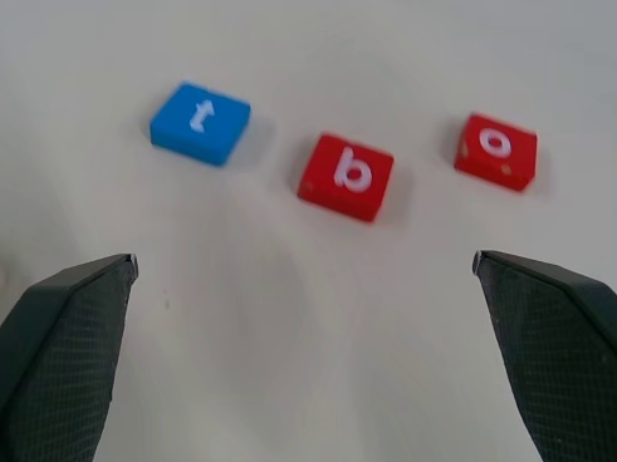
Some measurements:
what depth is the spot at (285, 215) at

181 mm

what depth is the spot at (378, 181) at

186 mm

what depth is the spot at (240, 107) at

195 mm

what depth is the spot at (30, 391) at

59 mm

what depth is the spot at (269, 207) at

181 mm

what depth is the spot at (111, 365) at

88 mm

